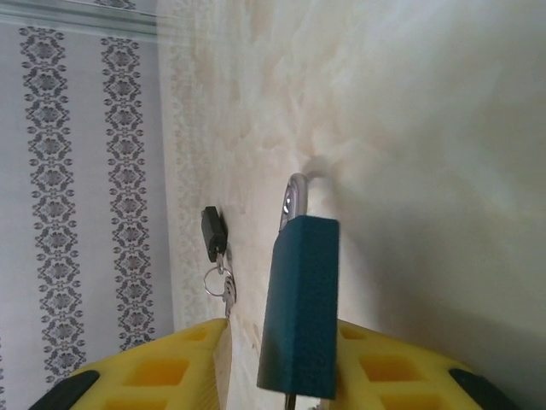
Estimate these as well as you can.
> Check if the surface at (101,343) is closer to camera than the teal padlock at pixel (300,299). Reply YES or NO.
NO
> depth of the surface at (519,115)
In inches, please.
That's 2.2 inches.
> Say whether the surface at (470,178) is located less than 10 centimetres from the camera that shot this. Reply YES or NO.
YES
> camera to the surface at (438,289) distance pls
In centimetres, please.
That's 7.4 centimetres.
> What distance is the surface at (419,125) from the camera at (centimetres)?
The depth is 7.6 centimetres.
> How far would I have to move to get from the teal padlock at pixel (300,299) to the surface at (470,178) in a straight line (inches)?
Somewhere around 1.6 inches.
